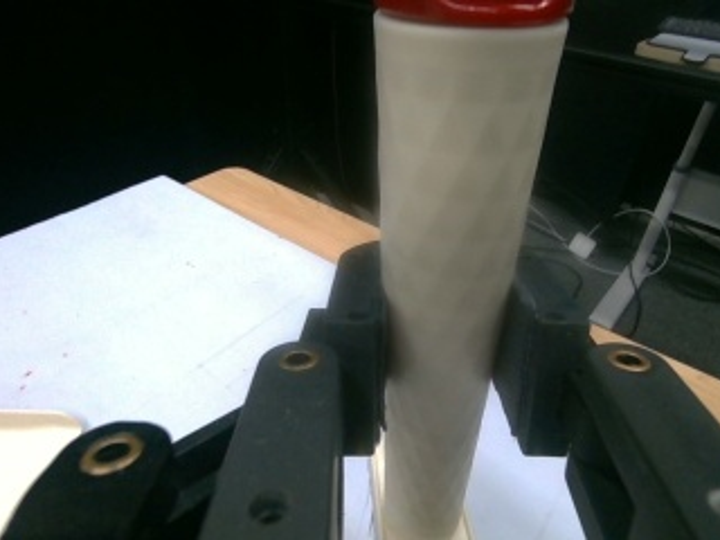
Is pixel (118, 361) farther from the camera than pixel (361, 100)? (yes/no) -> no
Compared with pixel (615, 496), is pixel (221, 174) farther from the camera? (yes/no) -> yes
How far away does pixel (122, 28) sit from the point where this was shot? -> approximately 40.0 inches
